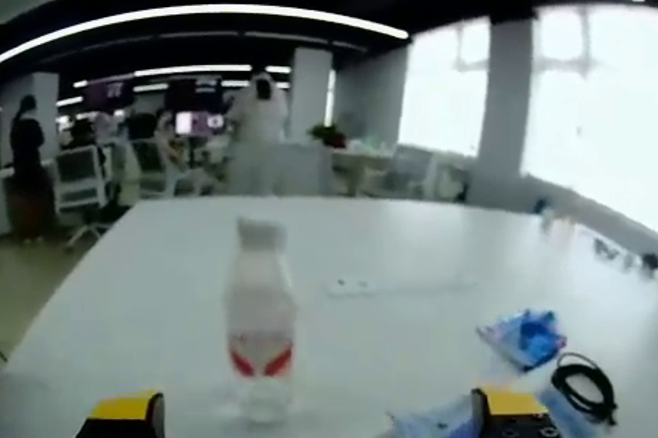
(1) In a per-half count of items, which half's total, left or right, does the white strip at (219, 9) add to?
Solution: left
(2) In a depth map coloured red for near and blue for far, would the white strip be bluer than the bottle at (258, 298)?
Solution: yes
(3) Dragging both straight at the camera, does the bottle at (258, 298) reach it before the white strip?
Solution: yes
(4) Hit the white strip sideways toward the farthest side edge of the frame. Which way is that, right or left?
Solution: right
